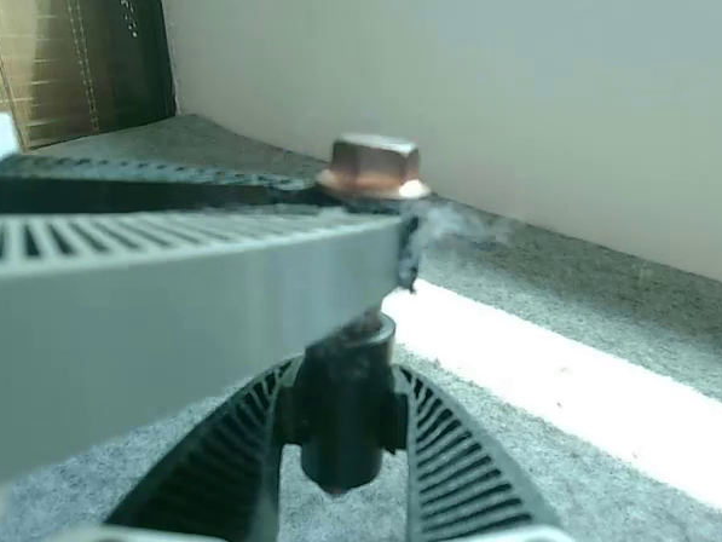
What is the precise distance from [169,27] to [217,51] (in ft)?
0.287

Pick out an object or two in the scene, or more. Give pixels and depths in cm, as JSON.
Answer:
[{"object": "black sleeve", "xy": [345, 427], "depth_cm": 11.7}]

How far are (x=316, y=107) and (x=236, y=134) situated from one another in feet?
0.440

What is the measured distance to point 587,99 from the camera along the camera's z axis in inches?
16.54

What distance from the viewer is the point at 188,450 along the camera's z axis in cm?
9.4

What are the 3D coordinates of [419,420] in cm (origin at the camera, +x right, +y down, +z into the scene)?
(1.1, 2.9, 10.6)

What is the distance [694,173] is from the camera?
1.294 feet

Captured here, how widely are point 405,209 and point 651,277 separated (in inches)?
14.74

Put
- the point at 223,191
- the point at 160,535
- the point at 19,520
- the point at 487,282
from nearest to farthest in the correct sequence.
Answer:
the point at 160,535, the point at 223,191, the point at 19,520, the point at 487,282

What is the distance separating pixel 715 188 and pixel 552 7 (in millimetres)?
179

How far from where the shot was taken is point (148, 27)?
26.86 inches

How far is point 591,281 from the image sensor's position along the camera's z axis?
0.406 metres

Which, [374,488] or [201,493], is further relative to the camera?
[374,488]

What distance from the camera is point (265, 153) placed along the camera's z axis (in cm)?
62.7

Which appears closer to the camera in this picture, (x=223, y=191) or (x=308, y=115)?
(x=223, y=191)

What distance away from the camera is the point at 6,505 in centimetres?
22.9

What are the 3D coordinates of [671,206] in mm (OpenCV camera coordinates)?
(237, -49, 413)

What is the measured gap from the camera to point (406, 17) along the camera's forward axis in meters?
0.487
